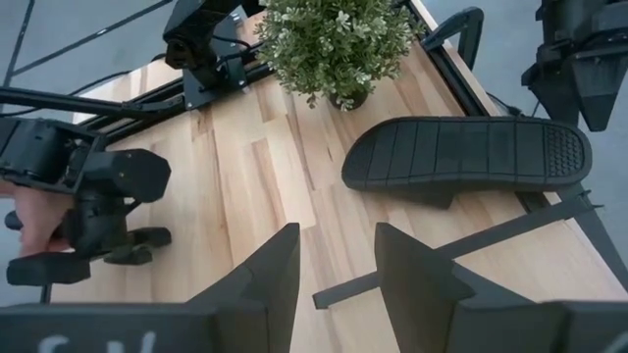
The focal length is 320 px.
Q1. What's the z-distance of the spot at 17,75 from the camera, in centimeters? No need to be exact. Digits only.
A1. 268

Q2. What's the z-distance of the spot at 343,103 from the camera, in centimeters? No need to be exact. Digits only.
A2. 38

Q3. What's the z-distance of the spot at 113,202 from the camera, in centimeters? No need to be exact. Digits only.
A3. 34

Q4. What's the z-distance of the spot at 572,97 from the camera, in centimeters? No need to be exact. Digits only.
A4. 35

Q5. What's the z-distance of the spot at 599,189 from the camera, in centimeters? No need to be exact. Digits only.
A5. 112

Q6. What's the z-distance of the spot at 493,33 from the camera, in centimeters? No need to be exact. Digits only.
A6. 153

